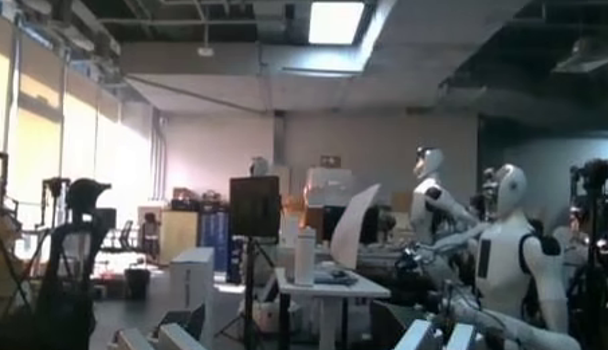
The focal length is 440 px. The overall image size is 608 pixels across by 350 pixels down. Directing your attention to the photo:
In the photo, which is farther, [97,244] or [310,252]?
[97,244]

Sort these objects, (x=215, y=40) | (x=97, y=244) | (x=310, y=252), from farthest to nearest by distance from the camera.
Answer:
(x=215, y=40), (x=97, y=244), (x=310, y=252)

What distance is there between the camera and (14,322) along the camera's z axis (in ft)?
5.892

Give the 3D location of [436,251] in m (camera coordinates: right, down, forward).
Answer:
(0.794, 0.462, 2.695)

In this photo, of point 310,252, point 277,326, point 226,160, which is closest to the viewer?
point 310,252

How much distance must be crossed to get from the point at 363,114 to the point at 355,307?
17.030ft

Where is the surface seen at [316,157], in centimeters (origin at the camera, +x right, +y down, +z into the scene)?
(21.1, -31.4, 835.6)

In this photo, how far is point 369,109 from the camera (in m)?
8.370

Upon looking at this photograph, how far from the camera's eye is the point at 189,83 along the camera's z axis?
745.2 centimetres

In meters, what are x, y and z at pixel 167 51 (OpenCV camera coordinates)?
(-2.239, -2.007, 7.198)

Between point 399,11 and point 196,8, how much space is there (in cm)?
282.0

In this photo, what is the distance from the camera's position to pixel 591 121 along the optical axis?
7.814 m

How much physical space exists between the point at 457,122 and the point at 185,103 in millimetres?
4983

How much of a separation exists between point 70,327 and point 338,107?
278.04 inches

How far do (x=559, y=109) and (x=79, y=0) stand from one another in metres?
7.712

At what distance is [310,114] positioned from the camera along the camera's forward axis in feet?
27.551

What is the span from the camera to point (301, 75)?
23.242ft

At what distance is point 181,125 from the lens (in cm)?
825.3

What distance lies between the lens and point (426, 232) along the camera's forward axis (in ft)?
9.457

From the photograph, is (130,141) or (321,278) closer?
(321,278)

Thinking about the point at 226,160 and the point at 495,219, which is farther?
the point at 226,160

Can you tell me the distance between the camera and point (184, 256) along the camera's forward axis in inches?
56.19

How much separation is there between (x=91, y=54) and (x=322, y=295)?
6.885 meters
